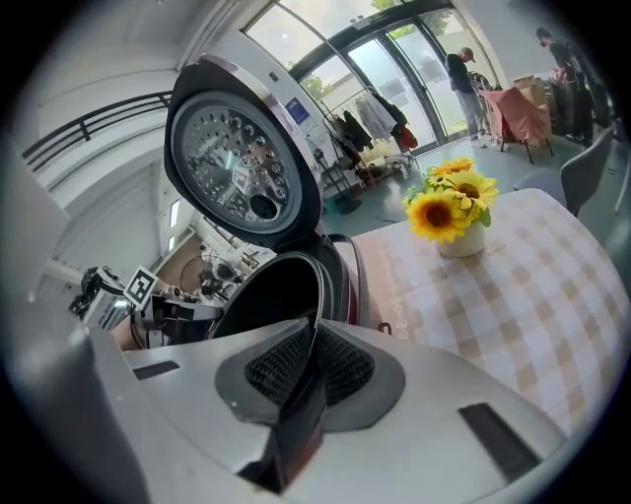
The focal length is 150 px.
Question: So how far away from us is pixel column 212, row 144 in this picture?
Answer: That's 15.3cm.

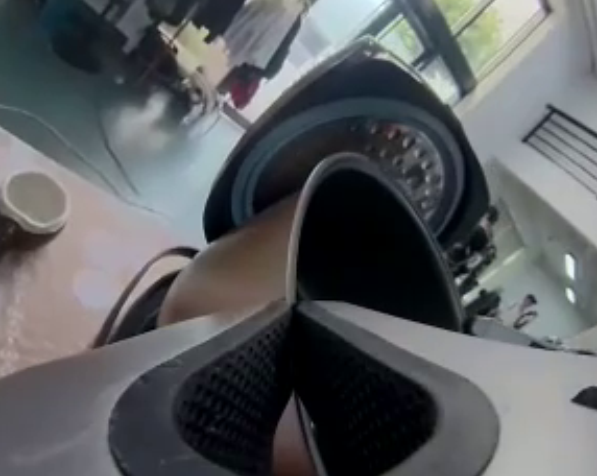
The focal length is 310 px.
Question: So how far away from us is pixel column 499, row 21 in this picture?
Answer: That's 322.8cm.

